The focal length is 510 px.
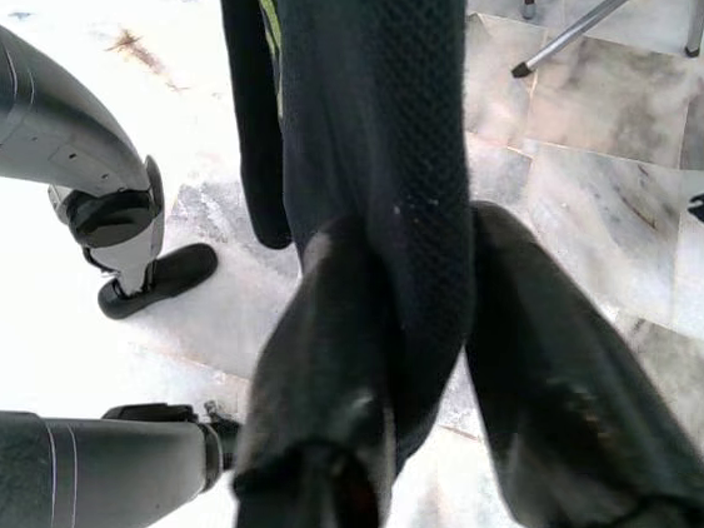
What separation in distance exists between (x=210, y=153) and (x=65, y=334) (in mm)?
380

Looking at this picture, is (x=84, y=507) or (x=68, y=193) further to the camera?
(x=68, y=193)

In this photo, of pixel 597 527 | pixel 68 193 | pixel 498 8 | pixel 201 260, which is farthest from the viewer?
pixel 498 8

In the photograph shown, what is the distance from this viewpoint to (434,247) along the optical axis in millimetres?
59

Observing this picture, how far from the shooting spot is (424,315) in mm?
62

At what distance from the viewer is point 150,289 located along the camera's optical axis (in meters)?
0.766

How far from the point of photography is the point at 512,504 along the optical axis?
70mm

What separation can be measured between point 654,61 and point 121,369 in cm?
122.6

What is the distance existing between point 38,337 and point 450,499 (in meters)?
0.676

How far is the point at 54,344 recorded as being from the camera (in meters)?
0.774

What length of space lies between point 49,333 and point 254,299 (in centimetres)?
31.6

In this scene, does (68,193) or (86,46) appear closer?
(68,193)

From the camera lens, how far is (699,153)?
1012mm

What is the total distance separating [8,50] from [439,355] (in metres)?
0.356

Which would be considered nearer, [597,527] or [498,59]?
[597,527]

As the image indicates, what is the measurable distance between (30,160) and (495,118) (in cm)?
83.6

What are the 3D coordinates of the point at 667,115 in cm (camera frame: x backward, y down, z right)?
(-103.3, -31.3, 66.6)

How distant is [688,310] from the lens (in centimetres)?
89.7

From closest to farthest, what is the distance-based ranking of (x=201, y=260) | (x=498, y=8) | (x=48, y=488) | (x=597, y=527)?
(x=597, y=527) < (x=48, y=488) < (x=201, y=260) < (x=498, y=8)

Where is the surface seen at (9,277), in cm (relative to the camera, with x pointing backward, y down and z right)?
(-80.4, 2.1, -54.8)

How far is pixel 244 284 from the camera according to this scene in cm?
82.4

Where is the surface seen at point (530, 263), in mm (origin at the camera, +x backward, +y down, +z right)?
(-68, 0, 24)

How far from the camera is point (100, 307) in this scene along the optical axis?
30.22 inches
